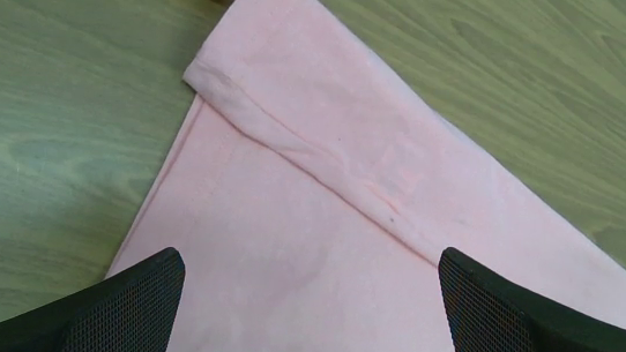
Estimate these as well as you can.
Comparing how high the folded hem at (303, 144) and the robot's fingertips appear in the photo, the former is higher.
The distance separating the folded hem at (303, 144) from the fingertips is 0.117 metres.
